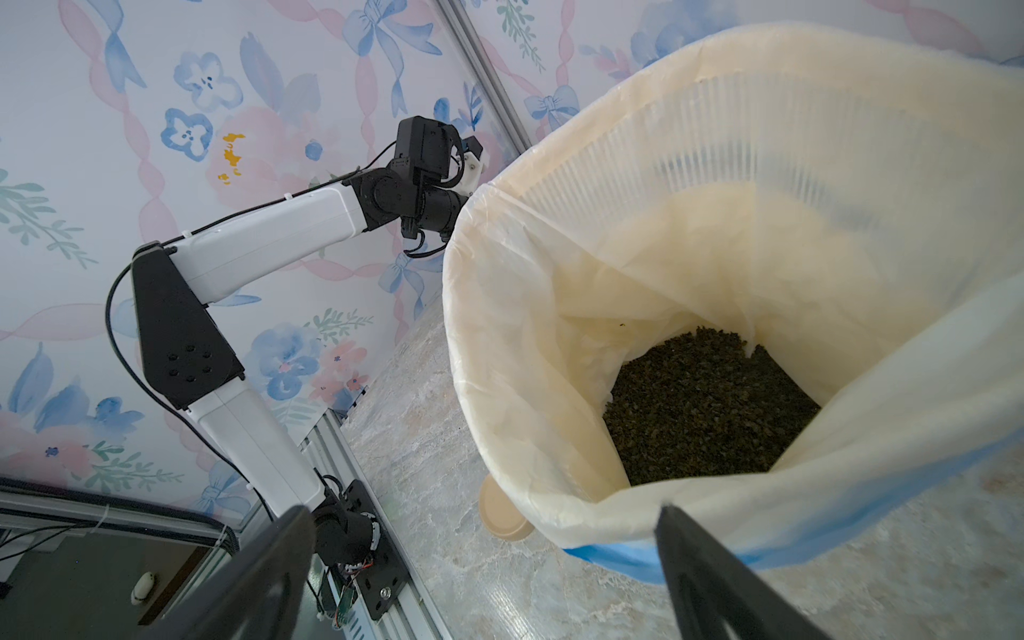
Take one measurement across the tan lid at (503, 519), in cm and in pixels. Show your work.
Physical size ≈ 7.8 cm
Edge pixels: (480, 492), (520, 540)
Size in the image = √((520 − 480)² + (540 − 492)²) = 62 px
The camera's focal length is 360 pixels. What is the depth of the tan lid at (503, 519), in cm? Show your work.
Depth = focal length × physical size / size in the image = 360 × 7.8 / 62 = 45.3 cm
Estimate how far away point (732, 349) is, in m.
0.400
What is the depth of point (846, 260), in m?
0.231
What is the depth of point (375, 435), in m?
0.671
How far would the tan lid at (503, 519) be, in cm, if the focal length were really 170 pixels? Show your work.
Depth = focal length × physical size / size in the image = 170 × 7.8 / 62 = 21.4 cm
